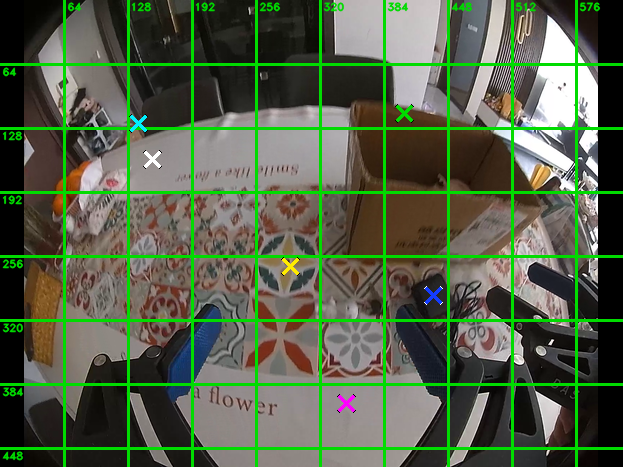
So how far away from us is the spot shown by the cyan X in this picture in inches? 47.2 in
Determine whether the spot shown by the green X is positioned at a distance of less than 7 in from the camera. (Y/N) N
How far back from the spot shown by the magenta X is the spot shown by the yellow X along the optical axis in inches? 3.5 in
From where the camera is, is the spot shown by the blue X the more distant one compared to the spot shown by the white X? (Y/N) N
